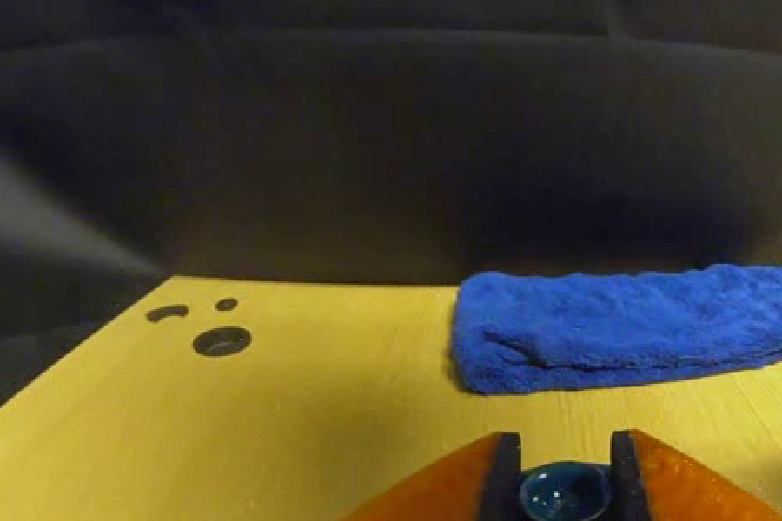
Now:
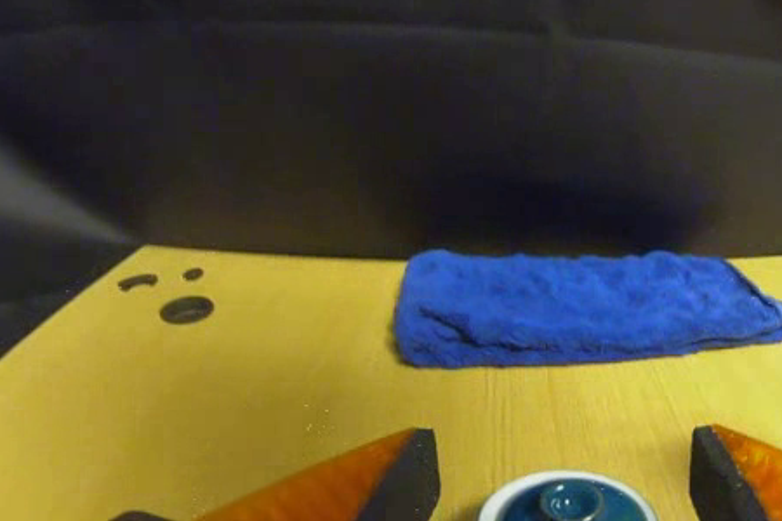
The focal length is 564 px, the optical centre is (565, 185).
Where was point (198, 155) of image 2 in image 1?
[232, 174]
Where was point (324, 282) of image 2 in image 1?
[369, 309]
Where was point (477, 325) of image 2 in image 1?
[545, 346]
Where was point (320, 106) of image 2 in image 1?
[366, 118]
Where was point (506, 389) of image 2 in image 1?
[582, 412]
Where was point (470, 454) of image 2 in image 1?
hidden
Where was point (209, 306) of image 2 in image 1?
[246, 337]
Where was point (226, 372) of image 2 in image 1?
[275, 403]
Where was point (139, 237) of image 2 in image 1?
[167, 266]
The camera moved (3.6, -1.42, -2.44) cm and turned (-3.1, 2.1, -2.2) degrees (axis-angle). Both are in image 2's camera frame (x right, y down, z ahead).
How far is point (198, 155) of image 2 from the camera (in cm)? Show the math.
Match in image 1: (232, 174)
Lens distortion: too large to triangulate
Estimated depth: about 45.2 cm
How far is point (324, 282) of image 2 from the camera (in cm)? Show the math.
Match in image 1: (369, 309)
Lens distortion: too large to triangulate
Estimated depth: about 50.9 cm
